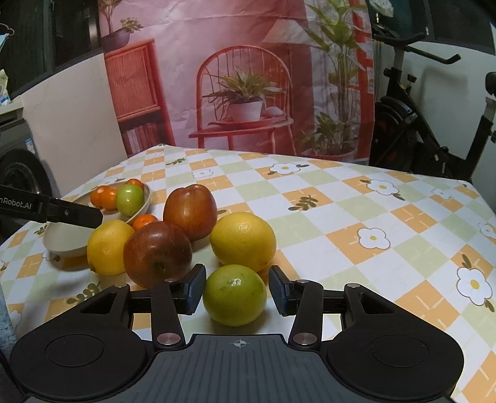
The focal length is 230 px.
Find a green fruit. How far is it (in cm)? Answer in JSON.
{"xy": [235, 294], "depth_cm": 12.9}
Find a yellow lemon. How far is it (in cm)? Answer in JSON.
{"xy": [241, 238], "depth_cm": 18.8}
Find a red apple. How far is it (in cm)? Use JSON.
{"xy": [157, 252], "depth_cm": 18.1}
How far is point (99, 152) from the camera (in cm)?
108.5
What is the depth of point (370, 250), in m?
0.214
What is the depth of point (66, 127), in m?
0.954
